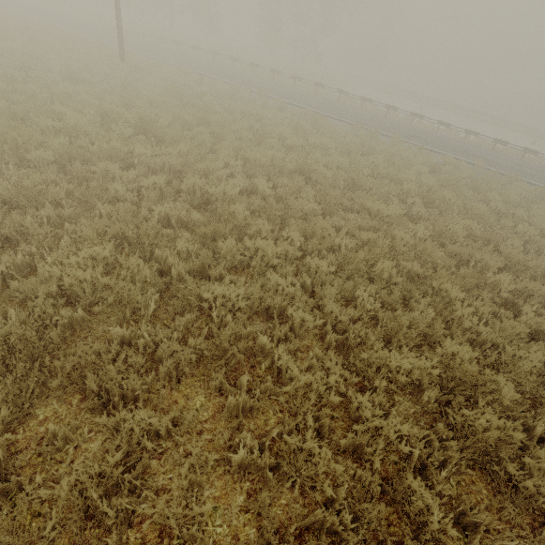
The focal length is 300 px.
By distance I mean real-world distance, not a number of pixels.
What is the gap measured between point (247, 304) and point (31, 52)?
16935 millimetres

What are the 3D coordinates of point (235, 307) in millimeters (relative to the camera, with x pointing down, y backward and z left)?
(488, -4241, 513)

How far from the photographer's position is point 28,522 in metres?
2.47

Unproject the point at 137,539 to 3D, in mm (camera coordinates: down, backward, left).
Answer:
(2202, -2507, 1111)

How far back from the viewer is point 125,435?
2.86 metres

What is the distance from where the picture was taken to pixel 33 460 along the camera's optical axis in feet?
9.12

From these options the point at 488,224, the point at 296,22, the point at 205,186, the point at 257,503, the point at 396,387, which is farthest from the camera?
the point at 296,22

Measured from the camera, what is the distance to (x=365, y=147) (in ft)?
42.4

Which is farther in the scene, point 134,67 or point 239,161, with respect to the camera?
point 134,67

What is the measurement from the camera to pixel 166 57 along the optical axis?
21841 mm

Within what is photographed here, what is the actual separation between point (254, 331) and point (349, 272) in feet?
7.29

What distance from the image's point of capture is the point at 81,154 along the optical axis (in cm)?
667

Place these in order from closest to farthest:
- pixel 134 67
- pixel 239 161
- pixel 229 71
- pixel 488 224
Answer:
pixel 239 161
pixel 488 224
pixel 134 67
pixel 229 71

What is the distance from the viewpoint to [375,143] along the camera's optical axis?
1366cm

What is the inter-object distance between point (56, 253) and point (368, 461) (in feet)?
15.6

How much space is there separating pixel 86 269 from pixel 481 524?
5.43 meters

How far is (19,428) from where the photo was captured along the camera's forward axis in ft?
9.68

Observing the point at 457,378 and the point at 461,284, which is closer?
the point at 457,378

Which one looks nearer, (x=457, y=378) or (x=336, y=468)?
(x=336, y=468)

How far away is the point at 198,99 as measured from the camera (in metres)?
12.9

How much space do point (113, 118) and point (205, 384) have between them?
28.7 feet

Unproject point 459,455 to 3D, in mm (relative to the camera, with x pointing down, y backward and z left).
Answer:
(2103, -3417, -2148)
